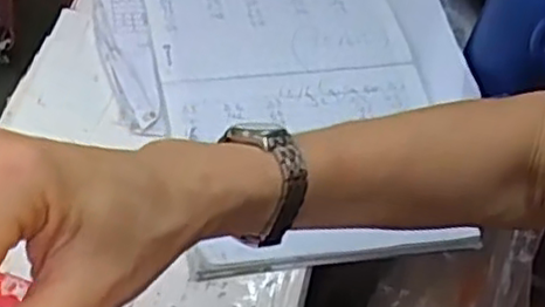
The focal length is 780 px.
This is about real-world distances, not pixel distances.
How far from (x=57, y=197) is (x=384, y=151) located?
0.166 metres

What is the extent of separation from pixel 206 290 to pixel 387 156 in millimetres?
193

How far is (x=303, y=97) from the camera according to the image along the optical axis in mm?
594

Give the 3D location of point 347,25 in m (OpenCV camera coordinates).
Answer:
(0.061, -0.105, 0.643)

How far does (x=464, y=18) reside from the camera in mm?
844

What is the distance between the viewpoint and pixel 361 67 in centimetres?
62.2

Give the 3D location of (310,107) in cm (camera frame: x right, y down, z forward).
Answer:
(2.8, -3.5, 59.4)

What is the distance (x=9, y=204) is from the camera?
0.240 metres

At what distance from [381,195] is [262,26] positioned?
0.304m

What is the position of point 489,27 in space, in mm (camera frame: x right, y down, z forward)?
(168, -98, 621)

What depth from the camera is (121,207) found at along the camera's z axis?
0.264 m

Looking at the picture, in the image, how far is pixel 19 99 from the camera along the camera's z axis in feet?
1.839

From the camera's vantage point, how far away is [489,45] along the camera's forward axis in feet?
2.051

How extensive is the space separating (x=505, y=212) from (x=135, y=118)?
274 millimetres

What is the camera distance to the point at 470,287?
801 mm

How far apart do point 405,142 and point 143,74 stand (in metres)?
0.275

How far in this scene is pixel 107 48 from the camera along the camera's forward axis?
59.7 cm

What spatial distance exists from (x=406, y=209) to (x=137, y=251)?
159 millimetres
